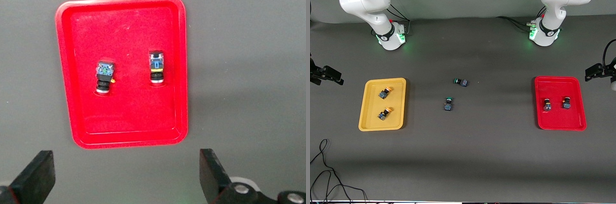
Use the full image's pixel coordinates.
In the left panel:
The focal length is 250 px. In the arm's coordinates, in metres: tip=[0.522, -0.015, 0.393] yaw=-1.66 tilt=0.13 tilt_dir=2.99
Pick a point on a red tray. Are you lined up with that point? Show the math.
Red tray: at (129, 24)
Going straight down, the gripper lands at: (140, 60)
Offset right in the image ≈ -0.022 m
Offset up in the image ≈ 0.080 m
Image right, in the arm's axes = (cos(yaw), sin(yaw)) = (cos(-1.66), sin(-1.66)) = (-0.089, -0.996)
Image up, in the arm's axes = (-sin(yaw), cos(yaw)) = (0.996, -0.089)
Move = offset right × image right + offset up × image up = -0.022 × (-0.089, -0.996) + 0.080 × (0.996, -0.089) = (0.082, 0.015) m
Goal = tip + move = (0.522, -0.015) + (0.082, 0.015) = (0.604, 0.000) m
Length of the move = √(0.082² + 0.015²) = 0.083 m
Lined up (within 0.02 m)? 0.083 ≥ 0.02, so no
